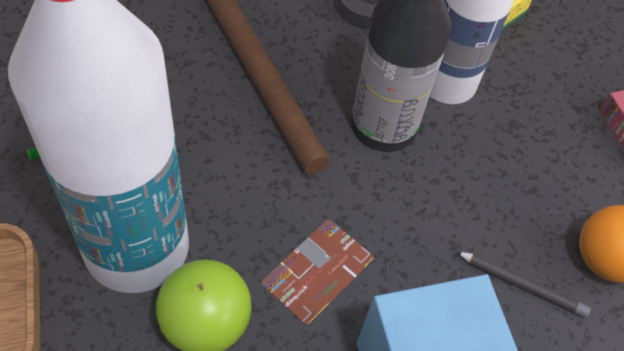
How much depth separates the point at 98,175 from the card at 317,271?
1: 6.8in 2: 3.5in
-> 1
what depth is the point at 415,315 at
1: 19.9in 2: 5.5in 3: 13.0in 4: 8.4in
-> 1
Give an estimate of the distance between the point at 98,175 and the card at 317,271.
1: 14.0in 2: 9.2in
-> 2
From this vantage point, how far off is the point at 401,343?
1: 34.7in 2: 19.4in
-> 2
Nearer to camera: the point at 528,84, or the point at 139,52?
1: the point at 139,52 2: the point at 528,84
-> 1
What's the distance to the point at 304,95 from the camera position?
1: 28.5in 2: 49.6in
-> 1
